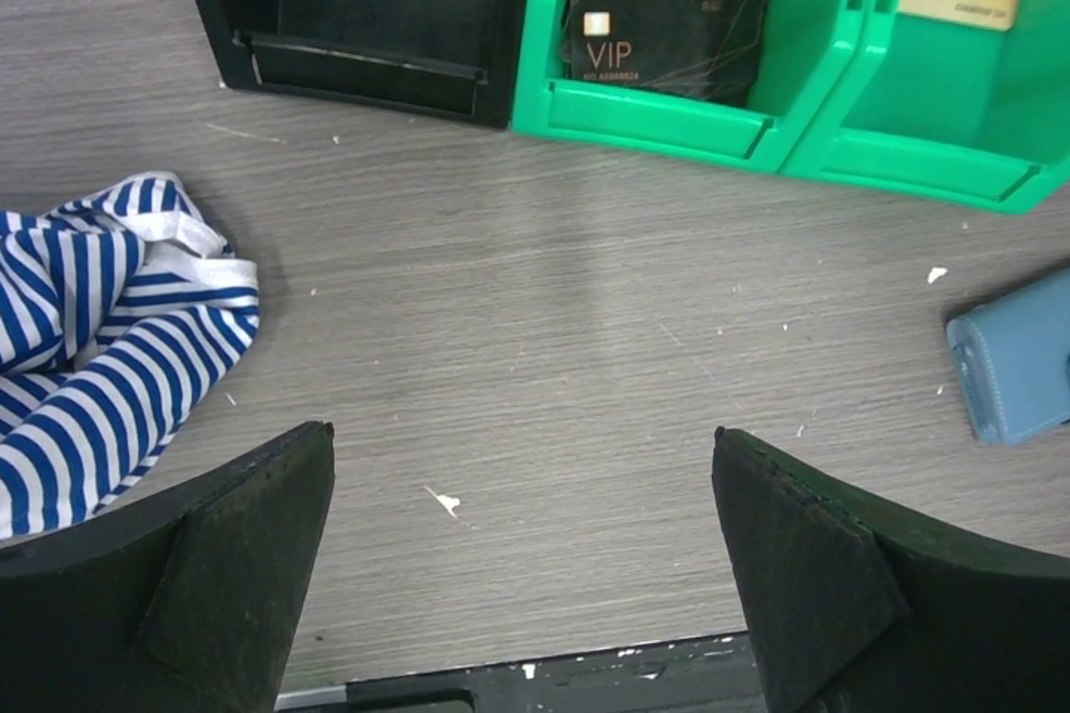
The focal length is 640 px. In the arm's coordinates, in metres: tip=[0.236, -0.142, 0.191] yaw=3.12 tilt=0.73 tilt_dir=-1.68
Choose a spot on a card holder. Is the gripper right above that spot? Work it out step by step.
Card holder: pixel (1054, 348)
Going straight down, the gripper lands at: (499, 344)
Offset right in the picture ≈ 0.274 m
Offset up in the picture ≈ 0.000 m
Picture right, in the arm's axes = (cos(yaw), sin(yaw)) = (cos(3.12), sin(3.12)) = (-1.000, 0.022)
Picture up, in the arm's axes = (-sin(yaw), cos(yaw)) = (-0.022, -1.000)
Move = offset right × picture right + offset up × picture up = 0.274 × (-1.000, 0.022) + 0.000 × (-0.022, -1.000) = (-0.274, 0.006) m
Goal = tip + move = (0.236, -0.142) + (-0.274, 0.006) = (-0.038, -0.136) m
Distance to move = √((-0.274)² + 0.006²) = 0.274 m
Lined up (within 0.02 m)? 0.274 ≥ 0.02, so no
